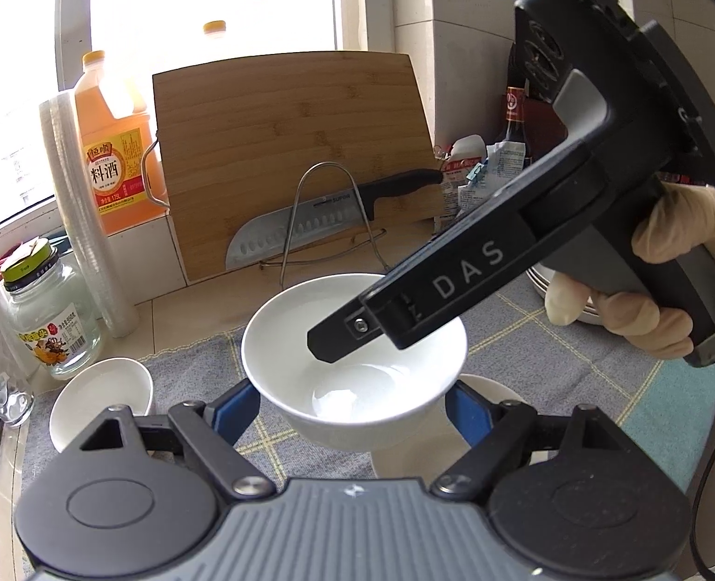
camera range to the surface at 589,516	0.039 m
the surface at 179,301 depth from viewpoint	0.413 m
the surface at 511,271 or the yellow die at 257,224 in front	not found
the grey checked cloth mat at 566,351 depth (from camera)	0.306 m
